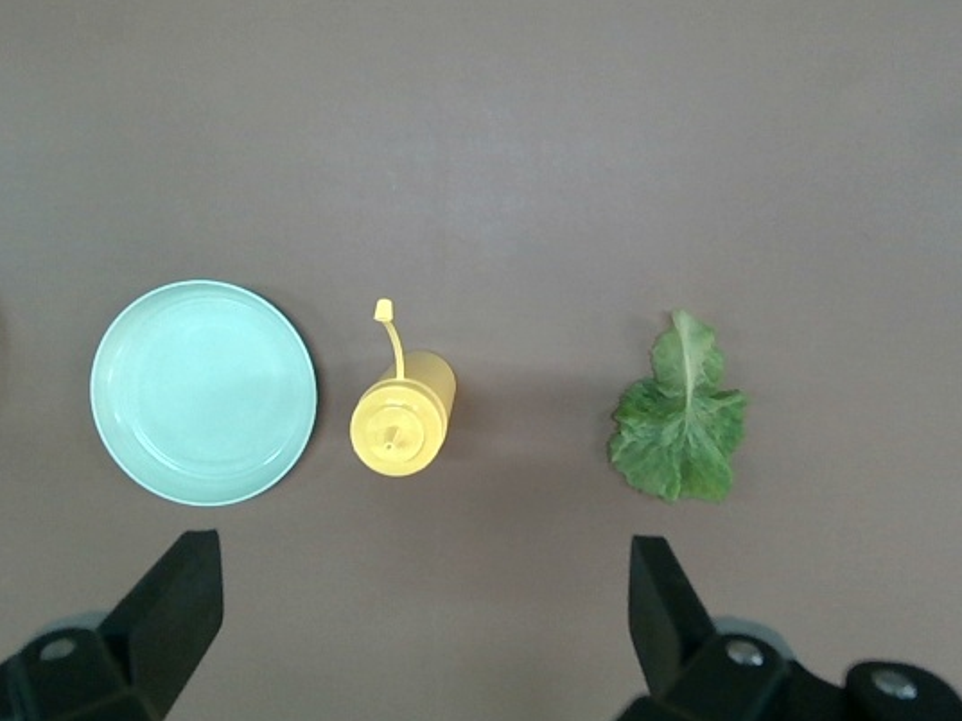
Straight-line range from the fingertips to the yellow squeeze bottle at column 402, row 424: 0.287 m.
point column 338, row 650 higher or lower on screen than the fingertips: Lower.
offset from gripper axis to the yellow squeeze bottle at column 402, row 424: Left by 0.035 m, then down by 0.053 m.
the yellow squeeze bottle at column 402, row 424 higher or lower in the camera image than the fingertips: Higher.
